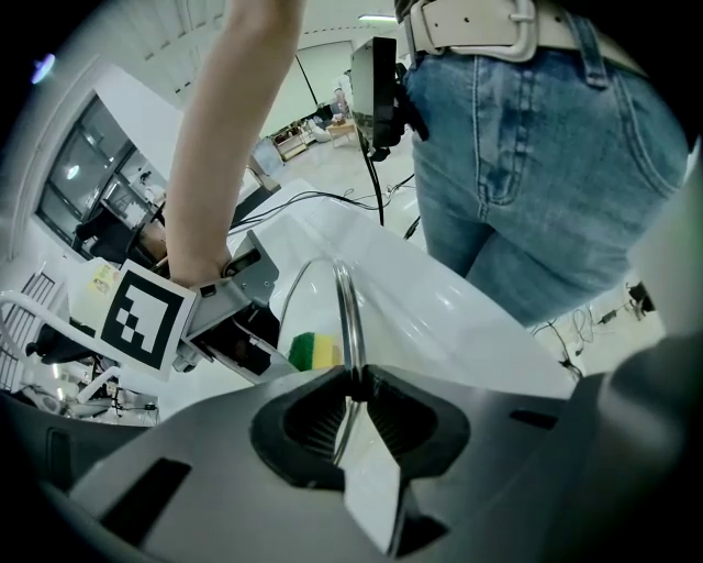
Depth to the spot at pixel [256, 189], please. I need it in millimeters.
579 millimeters.
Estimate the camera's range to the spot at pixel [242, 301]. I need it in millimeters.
110 millimeters.
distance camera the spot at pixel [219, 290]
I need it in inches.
3.9 inches.
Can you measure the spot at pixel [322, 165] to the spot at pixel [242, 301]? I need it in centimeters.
311.2 centimeters.
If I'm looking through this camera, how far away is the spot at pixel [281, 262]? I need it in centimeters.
36.0 centimeters.
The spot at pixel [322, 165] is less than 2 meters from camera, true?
Nope.
